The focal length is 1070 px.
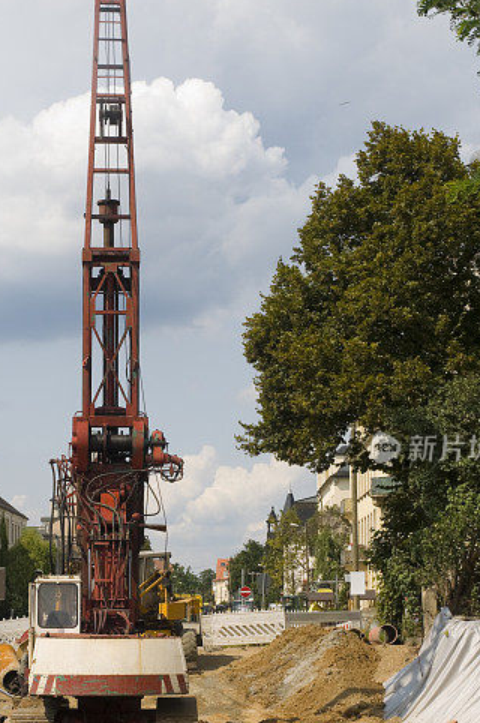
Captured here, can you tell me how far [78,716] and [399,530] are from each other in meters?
13.3

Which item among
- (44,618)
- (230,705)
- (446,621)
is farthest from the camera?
(230,705)

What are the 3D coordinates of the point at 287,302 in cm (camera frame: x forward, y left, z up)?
(2657, -116, 144)

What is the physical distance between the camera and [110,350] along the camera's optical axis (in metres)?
16.7

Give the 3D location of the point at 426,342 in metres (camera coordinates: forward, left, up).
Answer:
(24.78, -4.28, 0.41)

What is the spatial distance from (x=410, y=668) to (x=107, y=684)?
354 inches

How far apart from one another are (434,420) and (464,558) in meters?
3.11

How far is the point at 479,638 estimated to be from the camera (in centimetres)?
1810

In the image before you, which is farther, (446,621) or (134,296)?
(446,621)

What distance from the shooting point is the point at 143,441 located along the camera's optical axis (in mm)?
15524

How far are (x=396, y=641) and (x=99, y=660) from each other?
16.8 meters

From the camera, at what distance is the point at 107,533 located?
51.7ft

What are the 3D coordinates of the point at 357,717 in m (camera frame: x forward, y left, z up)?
(19.92, -2.24, -6.76)

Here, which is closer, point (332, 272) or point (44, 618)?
point (44, 618)

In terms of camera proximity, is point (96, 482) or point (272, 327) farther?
point (272, 327)

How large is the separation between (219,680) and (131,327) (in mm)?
17265

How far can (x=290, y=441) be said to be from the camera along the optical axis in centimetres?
2638

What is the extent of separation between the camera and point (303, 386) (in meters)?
25.3

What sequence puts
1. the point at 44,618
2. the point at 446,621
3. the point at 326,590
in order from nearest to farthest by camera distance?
1. the point at 44,618
2. the point at 446,621
3. the point at 326,590

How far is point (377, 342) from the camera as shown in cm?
2452

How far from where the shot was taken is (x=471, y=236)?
2500 centimetres

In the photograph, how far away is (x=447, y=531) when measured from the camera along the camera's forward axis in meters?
22.0

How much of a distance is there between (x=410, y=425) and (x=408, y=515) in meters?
3.14
